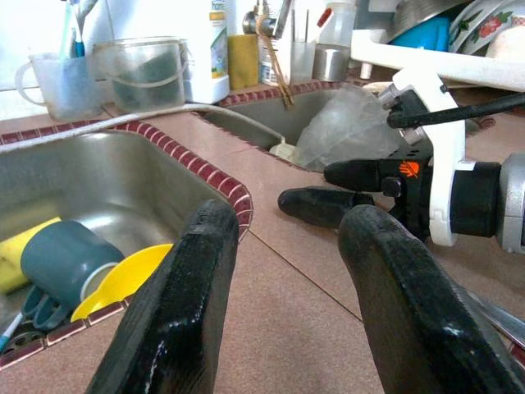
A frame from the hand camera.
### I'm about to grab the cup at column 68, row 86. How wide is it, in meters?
0.10 meters

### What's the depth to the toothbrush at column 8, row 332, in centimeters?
34 centimeters

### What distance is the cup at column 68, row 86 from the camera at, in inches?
17 inches

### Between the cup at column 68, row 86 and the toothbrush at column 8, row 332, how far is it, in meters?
0.29 meters

